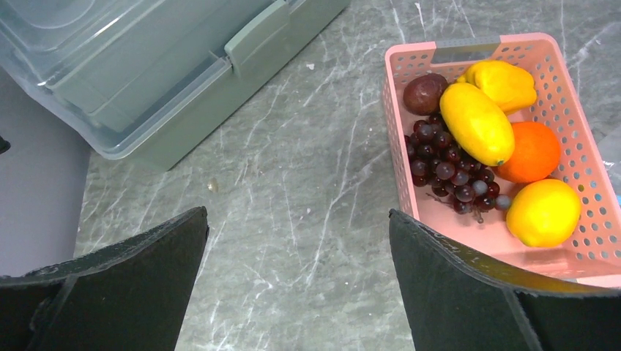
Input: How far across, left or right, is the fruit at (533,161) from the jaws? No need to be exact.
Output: 261 mm to the right
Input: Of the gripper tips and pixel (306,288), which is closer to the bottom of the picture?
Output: pixel (306,288)
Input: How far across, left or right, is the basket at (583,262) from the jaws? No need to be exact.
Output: 318 mm to the right
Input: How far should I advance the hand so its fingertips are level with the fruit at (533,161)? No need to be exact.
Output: roughly 163 mm
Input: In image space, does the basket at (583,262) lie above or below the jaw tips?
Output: below
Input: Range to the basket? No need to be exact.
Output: roughly 357 mm
